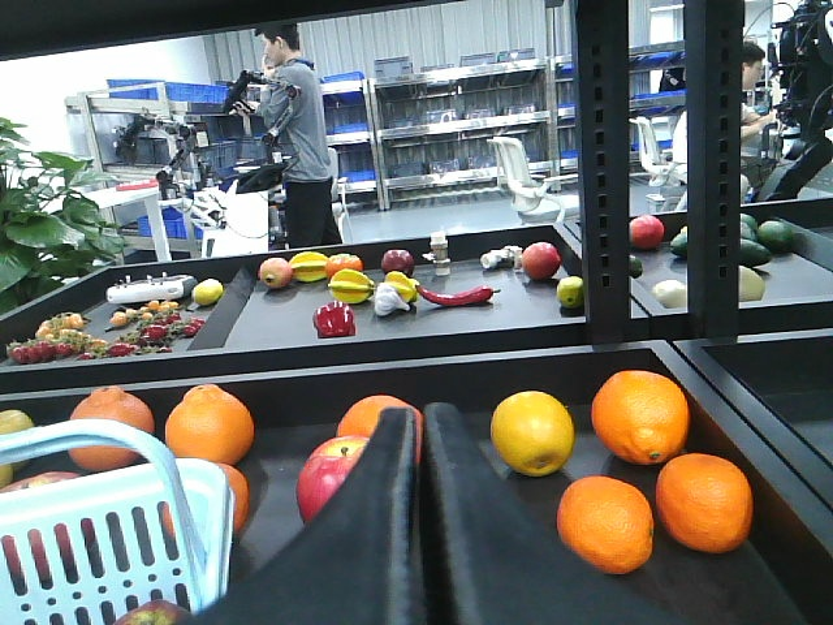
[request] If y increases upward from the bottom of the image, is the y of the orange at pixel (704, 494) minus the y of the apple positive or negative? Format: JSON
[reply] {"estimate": "negative"}
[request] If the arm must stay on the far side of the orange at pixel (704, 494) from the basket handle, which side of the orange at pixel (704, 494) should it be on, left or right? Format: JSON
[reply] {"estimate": "right"}
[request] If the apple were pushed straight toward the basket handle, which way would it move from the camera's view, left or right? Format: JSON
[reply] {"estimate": "left"}
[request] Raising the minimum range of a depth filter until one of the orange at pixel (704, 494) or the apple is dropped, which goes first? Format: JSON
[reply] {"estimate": "the orange"}
